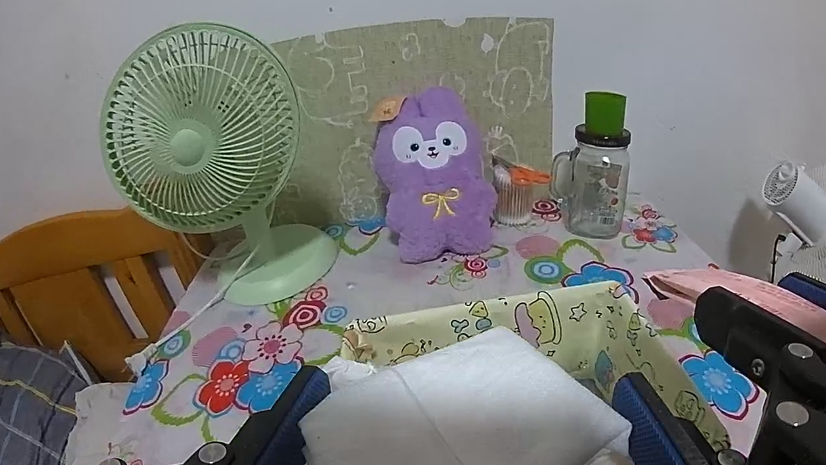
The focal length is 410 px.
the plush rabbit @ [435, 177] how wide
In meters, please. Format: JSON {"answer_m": 0.127}
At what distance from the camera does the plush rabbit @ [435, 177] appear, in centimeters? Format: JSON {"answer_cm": 46.0}
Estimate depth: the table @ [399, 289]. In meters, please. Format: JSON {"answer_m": 0.448}
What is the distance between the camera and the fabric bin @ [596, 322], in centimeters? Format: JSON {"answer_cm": 28.9}
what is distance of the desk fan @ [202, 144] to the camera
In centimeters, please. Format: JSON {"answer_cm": 28.9}
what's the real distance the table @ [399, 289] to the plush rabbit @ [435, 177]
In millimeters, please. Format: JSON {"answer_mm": 135}
